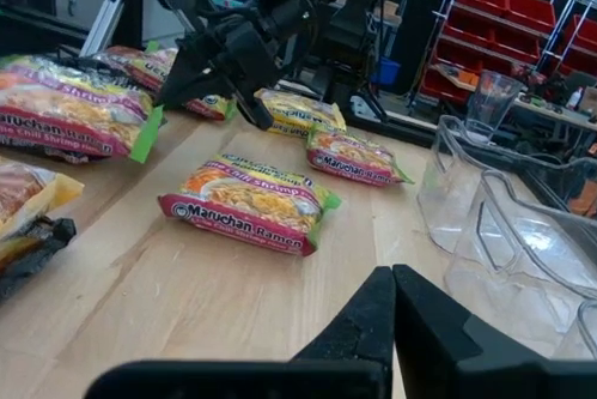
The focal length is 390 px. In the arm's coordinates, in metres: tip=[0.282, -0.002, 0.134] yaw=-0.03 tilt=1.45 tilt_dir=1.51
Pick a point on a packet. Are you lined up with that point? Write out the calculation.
Packet: pixel (242, 199)
Where the gripper would land if lowered straight down: below the image
Gap right in the image ≈ -0.080 m
Gap up in the image ≈ 0.203 m
Image right, in the arm's axes = (cos(yaw), sin(yaw)) = (cos(-0.03), sin(-0.03)) = (1.000, -0.030)
Image up, in the arm's axes = (-sin(yaw), cos(yaw)) = (0.030, 1.000)
Move = gap right × image right + gap up × image up = -0.080 × (1.000, -0.030) + 0.203 × (0.030, 1.000) = (-0.074, 0.205) m
Goal = tip + move = (0.282, -0.002) + (-0.074, 0.205) = (0.208, 0.203) m
Distance to move = √((-0.074)² + 0.205²) = 0.218 m
Lined up (within 0.02 m)? 0.218 ≥ 0.02, so no
